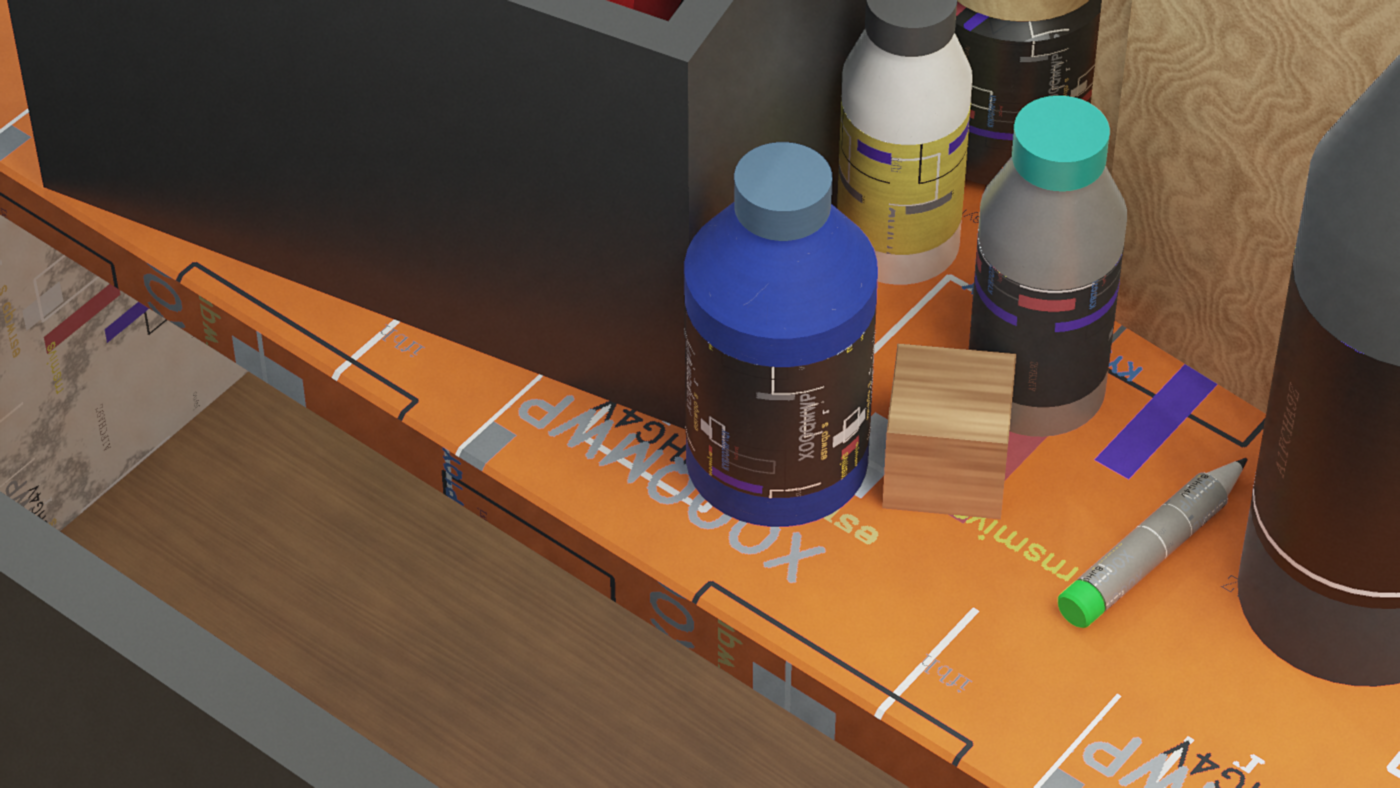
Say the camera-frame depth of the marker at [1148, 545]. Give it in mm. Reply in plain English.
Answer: About 1169 millimeters from the camera.
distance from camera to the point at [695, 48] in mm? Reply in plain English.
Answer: Approximately 1096 millimeters.
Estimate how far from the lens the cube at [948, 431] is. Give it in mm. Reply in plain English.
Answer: Roughly 1167 millimeters from the viewpoint.
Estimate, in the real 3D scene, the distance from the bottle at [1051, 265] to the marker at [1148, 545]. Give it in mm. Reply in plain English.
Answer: That's roughly 97 millimeters.
